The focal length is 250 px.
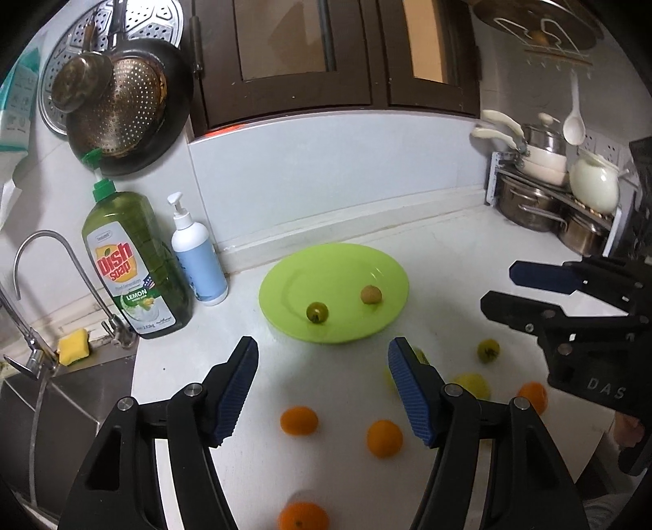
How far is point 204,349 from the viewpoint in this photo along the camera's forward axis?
314mm

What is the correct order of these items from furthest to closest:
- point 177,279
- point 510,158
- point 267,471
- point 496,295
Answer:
point 510,158 > point 177,279 > point 267,471 > point 496,295

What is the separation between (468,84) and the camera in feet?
1.52

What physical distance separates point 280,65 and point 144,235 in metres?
0.39

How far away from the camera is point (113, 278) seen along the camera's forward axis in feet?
0.82

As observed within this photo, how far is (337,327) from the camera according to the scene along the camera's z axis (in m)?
0.32

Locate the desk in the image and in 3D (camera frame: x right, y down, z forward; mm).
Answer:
(448, 261), at (230, -29, 418)

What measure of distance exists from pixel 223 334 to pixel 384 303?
0.758 ft

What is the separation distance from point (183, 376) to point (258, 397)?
0.12 meters

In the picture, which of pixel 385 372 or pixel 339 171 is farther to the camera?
pixel 339 171

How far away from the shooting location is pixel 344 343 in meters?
0.30

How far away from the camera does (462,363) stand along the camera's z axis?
25.3 centimetres

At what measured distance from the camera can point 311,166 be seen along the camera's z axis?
1.361 feet

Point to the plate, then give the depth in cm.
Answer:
(285, 285), 39.1 cm

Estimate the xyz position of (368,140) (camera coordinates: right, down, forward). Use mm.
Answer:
(86, -260, 420)

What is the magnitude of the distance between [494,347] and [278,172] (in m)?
0.41

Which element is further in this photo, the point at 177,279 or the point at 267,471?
the point at 177,279

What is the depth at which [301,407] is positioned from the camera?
8.53 inches

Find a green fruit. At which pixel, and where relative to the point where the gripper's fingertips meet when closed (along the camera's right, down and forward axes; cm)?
(317, 312), offset (-0.7, 1.1, 18.5)

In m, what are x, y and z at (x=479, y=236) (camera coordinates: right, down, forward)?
(0.350, -0.091, 0.479)

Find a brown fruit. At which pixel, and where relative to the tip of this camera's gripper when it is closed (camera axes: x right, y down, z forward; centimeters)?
[371, 294], offset (6.5, -1.2, 20.6)
